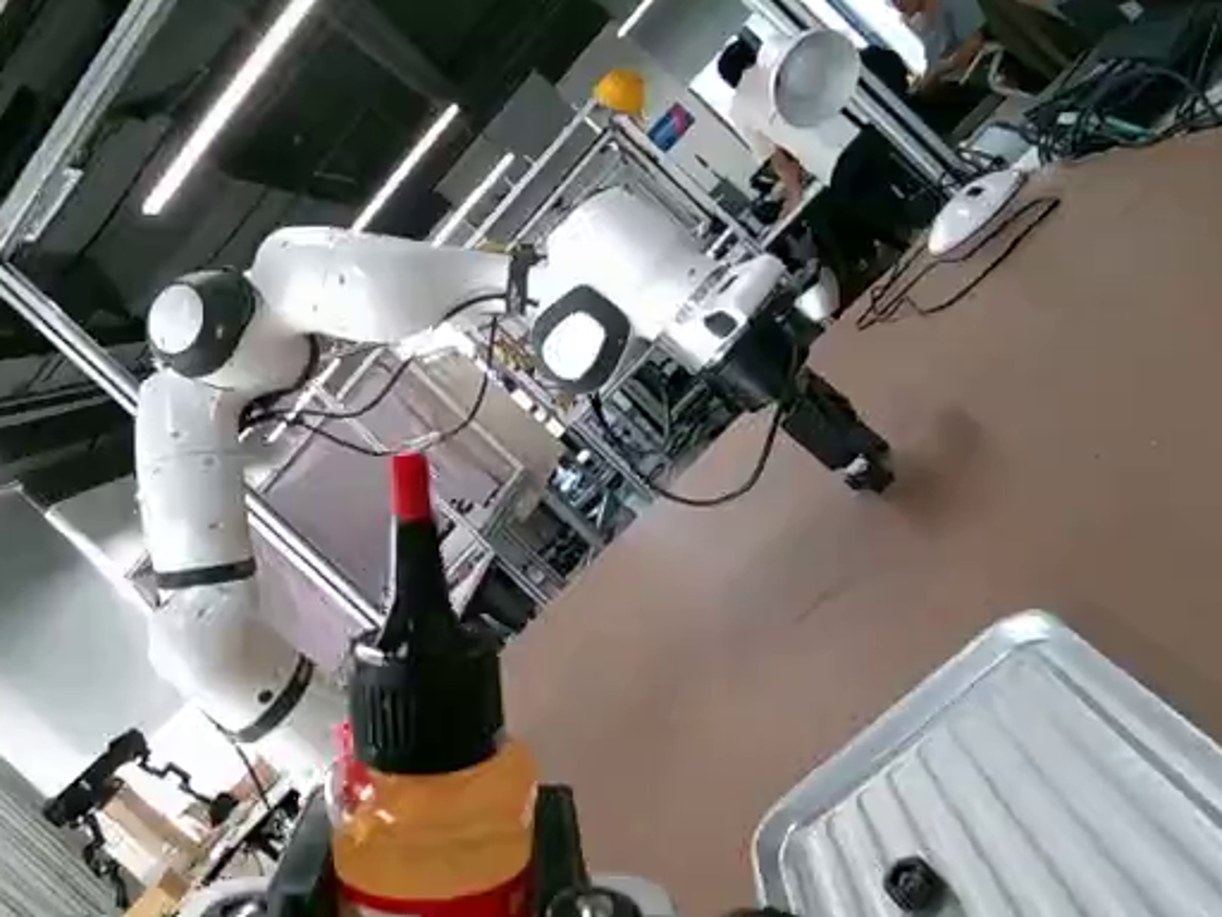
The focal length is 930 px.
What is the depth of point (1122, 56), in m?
0.996
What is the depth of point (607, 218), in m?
0.773
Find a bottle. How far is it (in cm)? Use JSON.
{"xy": [435, 791], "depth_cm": 12.4}
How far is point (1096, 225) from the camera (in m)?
0.830
